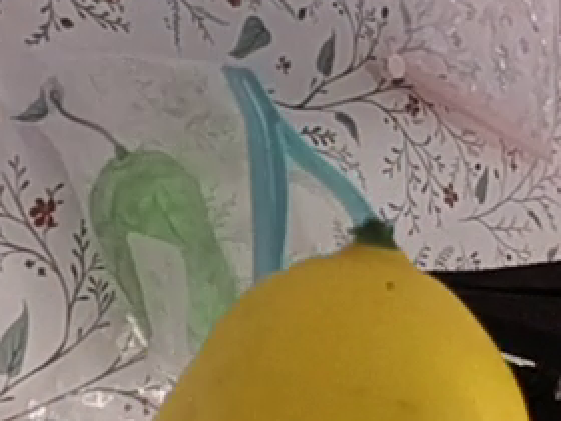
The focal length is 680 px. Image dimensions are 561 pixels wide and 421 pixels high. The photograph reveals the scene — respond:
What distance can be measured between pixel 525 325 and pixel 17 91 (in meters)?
0.221

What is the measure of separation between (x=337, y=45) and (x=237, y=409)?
14.64 inches

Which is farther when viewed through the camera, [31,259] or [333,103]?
[333,103]

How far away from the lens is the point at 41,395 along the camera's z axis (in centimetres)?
27.4

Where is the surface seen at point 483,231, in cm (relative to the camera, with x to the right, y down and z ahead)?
(16.1, 1.8, 52.6)

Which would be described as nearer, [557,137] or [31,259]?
[31,259]

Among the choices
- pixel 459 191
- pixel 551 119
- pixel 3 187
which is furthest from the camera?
pixel 551 119

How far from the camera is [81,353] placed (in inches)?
11.39

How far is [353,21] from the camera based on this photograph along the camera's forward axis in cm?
42.8

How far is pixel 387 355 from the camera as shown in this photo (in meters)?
0.068

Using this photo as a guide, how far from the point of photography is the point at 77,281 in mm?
290

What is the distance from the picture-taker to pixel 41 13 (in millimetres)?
281

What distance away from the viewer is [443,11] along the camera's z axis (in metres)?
0.505

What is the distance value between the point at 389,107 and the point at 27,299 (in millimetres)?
273

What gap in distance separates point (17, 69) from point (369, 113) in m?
0.234

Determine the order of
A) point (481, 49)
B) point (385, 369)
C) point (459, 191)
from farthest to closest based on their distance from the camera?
point (481, 49)
point (459, 191)
point (385, 369)

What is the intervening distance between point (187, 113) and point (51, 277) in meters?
0.108

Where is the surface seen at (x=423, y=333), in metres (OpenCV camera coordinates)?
(0.015, 0.013, 0.070)

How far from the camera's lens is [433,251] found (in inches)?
18.73

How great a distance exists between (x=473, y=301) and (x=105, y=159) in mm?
189

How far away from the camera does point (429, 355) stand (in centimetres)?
6.9

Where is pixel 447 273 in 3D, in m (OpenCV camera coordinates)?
(0.047, 0.018, 0.187)

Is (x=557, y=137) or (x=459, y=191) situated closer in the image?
(x=459, y=191)
